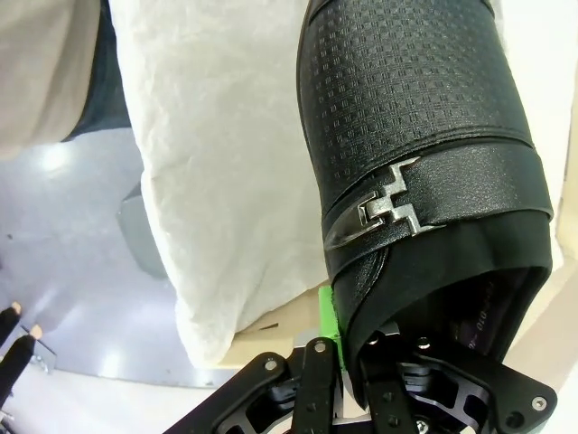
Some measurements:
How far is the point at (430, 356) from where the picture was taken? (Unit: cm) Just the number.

9.4

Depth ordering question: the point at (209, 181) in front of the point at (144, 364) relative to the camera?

Yes

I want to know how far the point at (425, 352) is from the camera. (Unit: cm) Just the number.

9.7

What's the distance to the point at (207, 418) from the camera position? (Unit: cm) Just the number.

8.3

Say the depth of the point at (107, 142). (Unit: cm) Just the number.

115.8

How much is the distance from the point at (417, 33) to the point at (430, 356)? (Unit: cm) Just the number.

10.9

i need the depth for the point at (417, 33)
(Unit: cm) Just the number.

9.4

